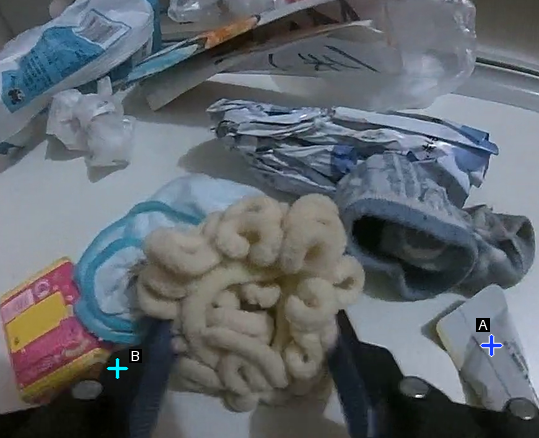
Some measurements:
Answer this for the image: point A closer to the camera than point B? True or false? false
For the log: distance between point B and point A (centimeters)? approximately 12.1 centimetres
